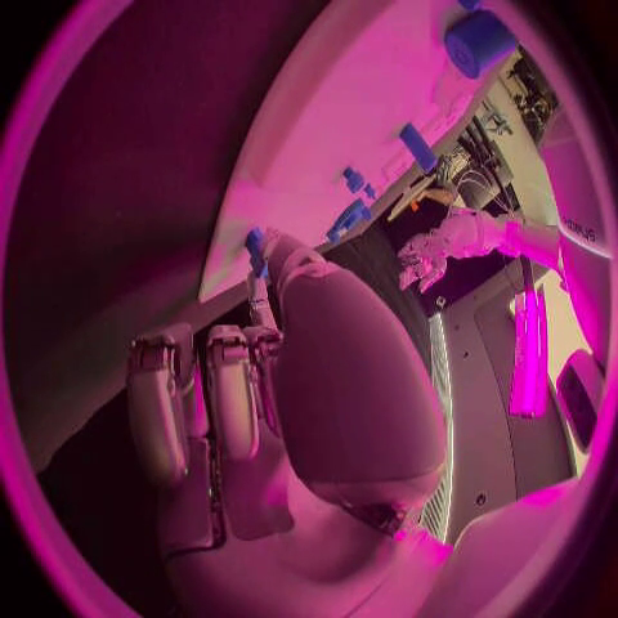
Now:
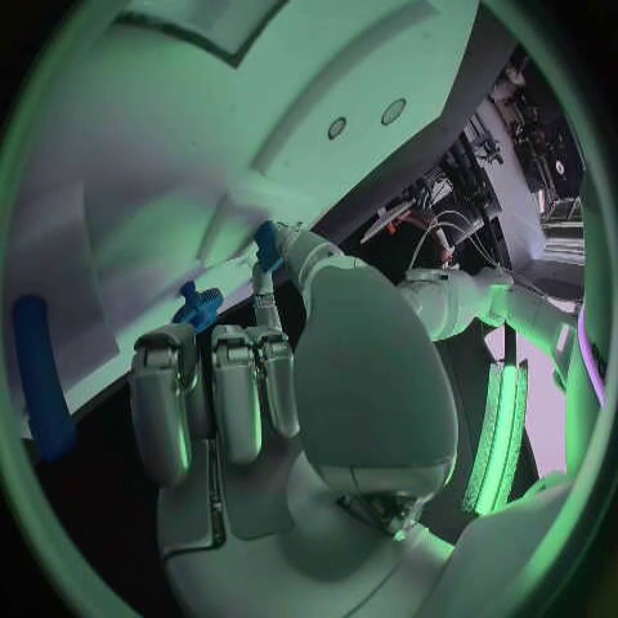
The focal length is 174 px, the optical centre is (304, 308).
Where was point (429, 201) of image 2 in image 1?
[448, 174]
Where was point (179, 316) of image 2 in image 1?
[346, 209]
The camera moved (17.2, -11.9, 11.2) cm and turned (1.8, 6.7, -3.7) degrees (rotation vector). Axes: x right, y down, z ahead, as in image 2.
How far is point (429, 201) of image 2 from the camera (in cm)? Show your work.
Match in image 1: (448, 174)
Lens distortion: too large to triangulate
Estimated depth ≈ 97.4 cm
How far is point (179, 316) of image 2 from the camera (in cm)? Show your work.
Match in image 1: (346, 209)
Lens distortion: too large to triangulate
Estimated depth ≈ 15.1 cm
